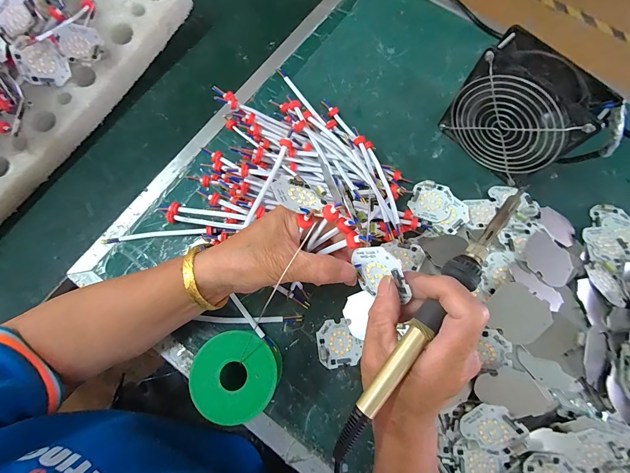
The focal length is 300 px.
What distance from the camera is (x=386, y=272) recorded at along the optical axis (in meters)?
0.224

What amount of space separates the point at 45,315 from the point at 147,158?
0.201m

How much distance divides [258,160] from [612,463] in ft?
1.400

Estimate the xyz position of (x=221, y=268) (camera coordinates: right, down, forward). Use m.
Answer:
(-0.071, 0.024, 0.231)

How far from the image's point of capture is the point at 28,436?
0.210 m

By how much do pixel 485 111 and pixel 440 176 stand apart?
0.264 feet

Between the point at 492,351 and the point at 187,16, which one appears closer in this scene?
the point at 492,351

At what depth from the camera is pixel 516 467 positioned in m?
0.271

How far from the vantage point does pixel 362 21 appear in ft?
1.415

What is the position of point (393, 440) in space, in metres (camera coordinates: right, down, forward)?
(0.054, 0.141, 0.210)

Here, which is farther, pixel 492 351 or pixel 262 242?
pixel 492 351

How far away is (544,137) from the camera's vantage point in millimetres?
295

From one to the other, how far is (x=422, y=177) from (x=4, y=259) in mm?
487

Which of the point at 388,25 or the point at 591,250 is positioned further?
the point at 388,25

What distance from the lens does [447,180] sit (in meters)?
0.364

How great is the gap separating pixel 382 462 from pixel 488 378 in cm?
12.2

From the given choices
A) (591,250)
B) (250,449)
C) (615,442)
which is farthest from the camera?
(250,449)

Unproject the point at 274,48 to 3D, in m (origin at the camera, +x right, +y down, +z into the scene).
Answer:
(-0.056, -0.259, 0.420)

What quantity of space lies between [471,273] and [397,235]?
0.140 meters

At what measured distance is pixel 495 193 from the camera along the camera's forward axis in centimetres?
35.3

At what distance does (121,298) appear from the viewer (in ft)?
0.851

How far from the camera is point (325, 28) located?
42.8 centimetres

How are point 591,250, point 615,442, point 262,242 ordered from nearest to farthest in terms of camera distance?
point 262,242
point 615,442
point 591,250
